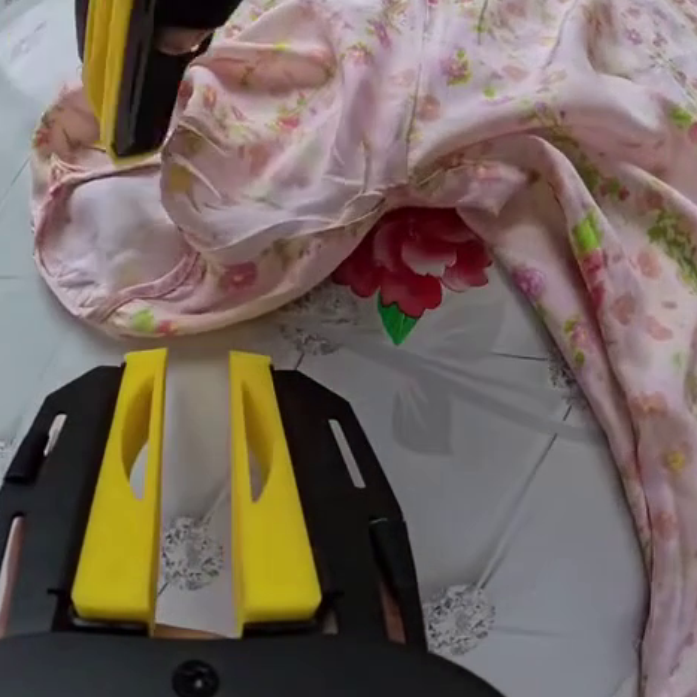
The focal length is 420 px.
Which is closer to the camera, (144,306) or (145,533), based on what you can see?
(145,533)

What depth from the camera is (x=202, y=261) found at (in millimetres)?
154

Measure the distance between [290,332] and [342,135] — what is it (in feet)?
0.26

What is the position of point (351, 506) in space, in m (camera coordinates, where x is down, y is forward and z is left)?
(0.031, 0.081, -0.002)

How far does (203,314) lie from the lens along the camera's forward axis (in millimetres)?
150

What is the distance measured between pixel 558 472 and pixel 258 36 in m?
0.22

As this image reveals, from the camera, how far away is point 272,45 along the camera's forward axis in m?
0.16

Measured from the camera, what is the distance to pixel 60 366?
0.514 ft

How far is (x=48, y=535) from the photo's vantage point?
0.06 m

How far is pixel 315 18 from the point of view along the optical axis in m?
0.17

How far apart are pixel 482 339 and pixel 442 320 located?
0.02 metres

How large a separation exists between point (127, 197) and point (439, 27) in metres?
0.17

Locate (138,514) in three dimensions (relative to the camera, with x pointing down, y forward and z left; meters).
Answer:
(0.031, 0.066, 0.037)

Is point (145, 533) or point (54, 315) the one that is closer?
point (145, 533)

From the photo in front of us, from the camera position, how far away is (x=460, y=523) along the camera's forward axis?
147 mm

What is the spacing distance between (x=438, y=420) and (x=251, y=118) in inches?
5.57

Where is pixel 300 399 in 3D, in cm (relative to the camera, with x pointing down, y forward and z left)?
(1.2, 10.4, 1.2)

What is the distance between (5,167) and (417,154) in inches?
9.45

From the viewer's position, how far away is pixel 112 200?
16.1 cm

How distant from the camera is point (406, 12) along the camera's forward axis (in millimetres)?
167
